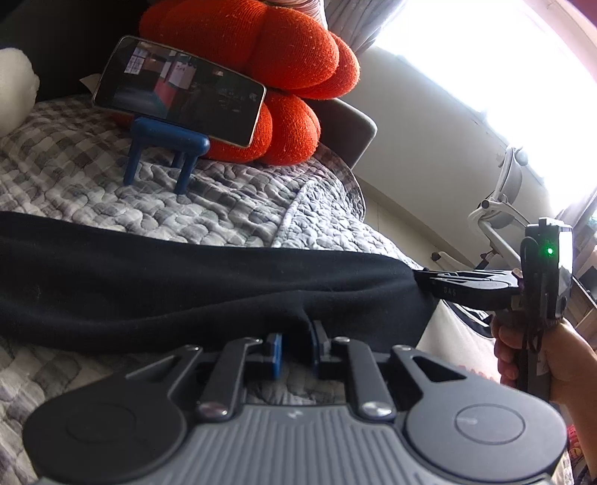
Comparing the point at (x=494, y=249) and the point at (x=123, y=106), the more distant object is the point at (x=494, y=249).
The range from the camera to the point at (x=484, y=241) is 1.4 m.
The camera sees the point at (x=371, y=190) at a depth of 2.1 m.
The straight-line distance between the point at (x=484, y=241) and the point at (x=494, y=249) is 0.2 m.
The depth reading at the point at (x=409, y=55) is 1.5 m.
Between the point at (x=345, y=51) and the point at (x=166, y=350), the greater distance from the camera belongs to the point at (x=345, y=51).
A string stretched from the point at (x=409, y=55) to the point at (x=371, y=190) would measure 1.2 m.
